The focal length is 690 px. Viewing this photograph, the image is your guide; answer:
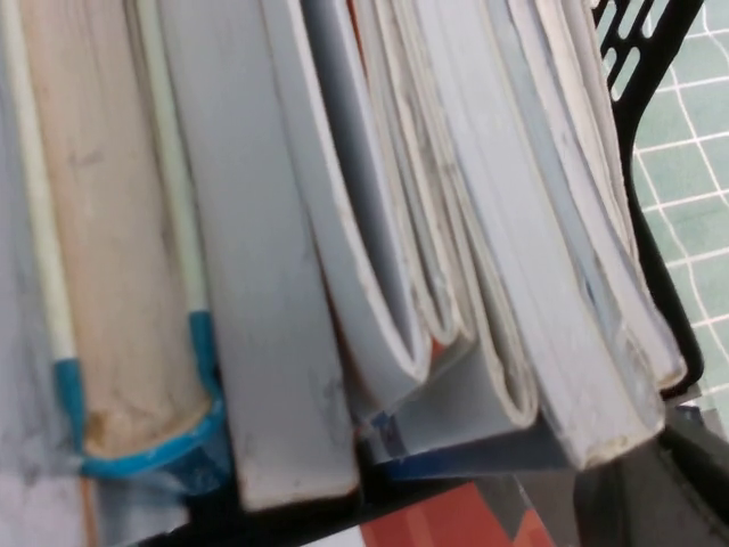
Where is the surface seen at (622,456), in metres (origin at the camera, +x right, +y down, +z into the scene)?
(0.034, 0.024, 0.094)

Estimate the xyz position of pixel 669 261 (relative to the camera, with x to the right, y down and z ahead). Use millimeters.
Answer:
(206, -14, 477)

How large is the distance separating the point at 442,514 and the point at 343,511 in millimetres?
50

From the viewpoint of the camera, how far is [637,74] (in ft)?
1.087

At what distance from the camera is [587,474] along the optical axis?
106 millimetres

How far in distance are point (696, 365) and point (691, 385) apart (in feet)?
0.037

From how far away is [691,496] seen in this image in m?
0.084

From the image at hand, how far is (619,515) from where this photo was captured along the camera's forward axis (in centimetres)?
8.1

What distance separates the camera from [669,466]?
9.1 cm

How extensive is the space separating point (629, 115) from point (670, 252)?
168mm

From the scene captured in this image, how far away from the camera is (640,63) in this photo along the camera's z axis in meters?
0.329

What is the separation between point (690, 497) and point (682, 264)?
17.07 inches

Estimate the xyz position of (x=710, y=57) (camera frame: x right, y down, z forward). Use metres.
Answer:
(0.272, -0.178, 0.554)

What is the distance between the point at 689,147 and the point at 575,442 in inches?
19.07

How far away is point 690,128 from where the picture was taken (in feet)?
1.719

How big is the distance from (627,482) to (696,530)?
1.4 cm

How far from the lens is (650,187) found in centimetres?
49.7

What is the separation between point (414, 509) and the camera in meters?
0.311
